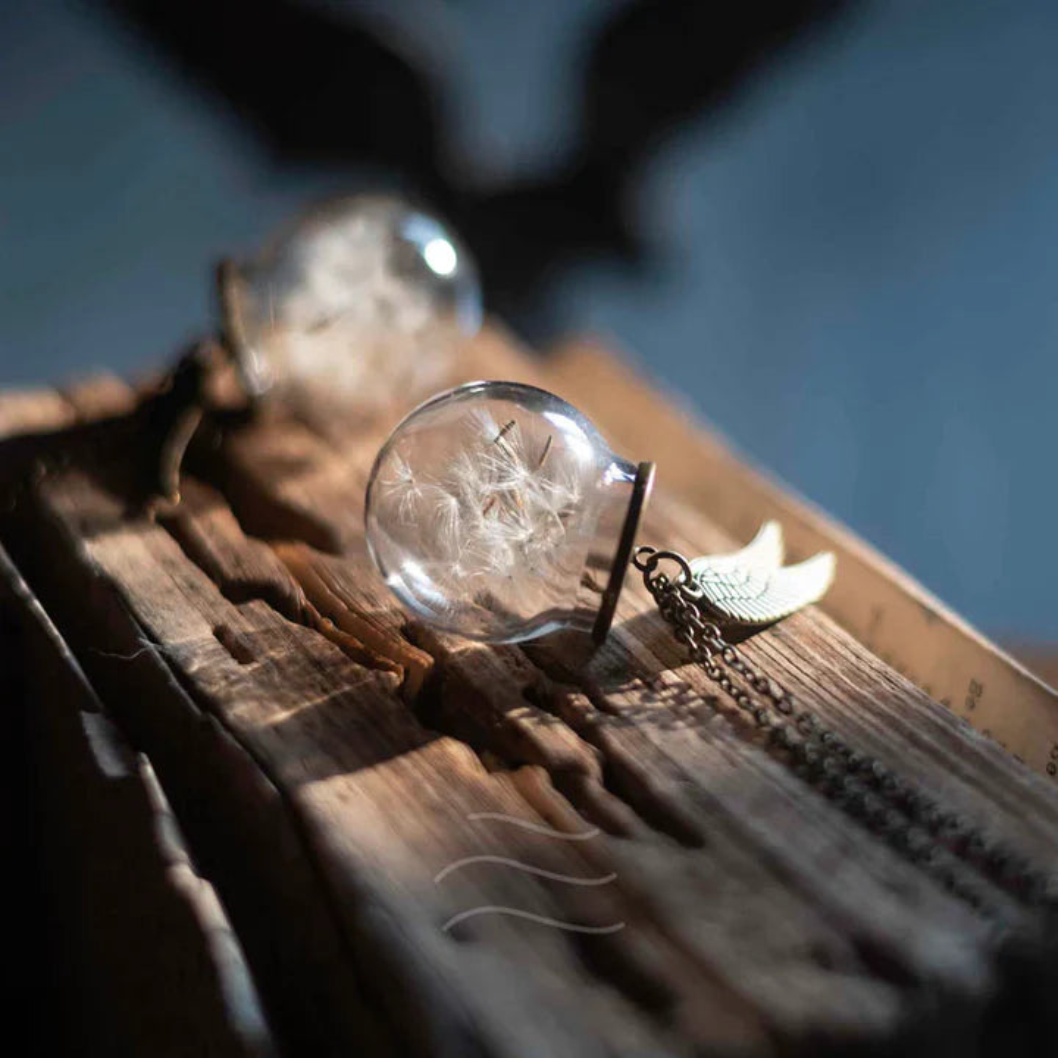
The estimated depth of the silver wing charm at [761, 581] from the camera is 0.20 m.
